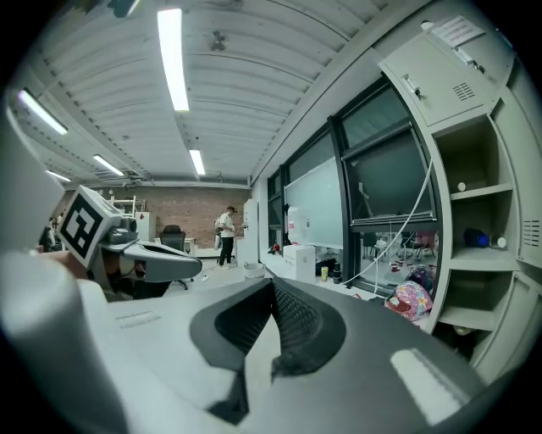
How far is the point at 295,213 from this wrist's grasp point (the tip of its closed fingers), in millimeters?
1391

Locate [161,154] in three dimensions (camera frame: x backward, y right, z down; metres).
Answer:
(-2.462, -2.847, -1.565)

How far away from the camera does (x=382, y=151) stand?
969 millimetres

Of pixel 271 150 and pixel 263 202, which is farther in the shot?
pixel 263 202

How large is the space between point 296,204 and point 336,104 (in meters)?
1.799

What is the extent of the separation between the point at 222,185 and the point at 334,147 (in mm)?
3834

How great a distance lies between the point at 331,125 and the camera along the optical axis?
56.68 inches

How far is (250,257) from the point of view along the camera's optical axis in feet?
11.501

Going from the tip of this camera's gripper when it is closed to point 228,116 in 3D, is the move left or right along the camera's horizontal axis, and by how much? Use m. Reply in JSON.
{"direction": "left", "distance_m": 0.744}

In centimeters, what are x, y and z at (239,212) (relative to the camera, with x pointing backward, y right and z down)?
(-451.4, -122.2, -13.8)

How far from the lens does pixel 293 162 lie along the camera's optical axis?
2.734 metres

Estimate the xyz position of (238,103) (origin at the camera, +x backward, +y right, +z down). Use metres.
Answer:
(-1.524, -0.522, -1.682)

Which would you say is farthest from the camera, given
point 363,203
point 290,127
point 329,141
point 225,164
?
point 225,164

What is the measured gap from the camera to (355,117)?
123.1cm

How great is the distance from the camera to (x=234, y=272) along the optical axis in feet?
9.181

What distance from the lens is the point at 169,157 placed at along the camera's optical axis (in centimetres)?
265.5

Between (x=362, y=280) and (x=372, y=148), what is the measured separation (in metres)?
1.451

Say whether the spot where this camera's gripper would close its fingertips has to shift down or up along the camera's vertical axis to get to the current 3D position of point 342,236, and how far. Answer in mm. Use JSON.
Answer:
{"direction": "down", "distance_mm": 194}

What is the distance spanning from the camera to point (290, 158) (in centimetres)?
271.6

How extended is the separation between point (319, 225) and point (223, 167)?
3189mm

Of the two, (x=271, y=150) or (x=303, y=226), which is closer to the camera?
(x=303, y=226)

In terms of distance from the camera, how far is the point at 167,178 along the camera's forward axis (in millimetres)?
3632

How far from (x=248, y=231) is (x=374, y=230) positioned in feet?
10.245

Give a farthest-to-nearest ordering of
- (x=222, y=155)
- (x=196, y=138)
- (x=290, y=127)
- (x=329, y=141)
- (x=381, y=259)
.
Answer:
(x=222, y=155) → (x=196, y=138) → (x=290, y=127) → (x=329, y=141) → (x=381, y=259)

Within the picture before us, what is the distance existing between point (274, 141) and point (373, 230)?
94.59 inches

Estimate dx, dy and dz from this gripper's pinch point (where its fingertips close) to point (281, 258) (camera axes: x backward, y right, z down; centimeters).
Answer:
(-256.6, 18.5, 86.6)

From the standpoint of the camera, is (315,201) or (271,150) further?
(271,150)
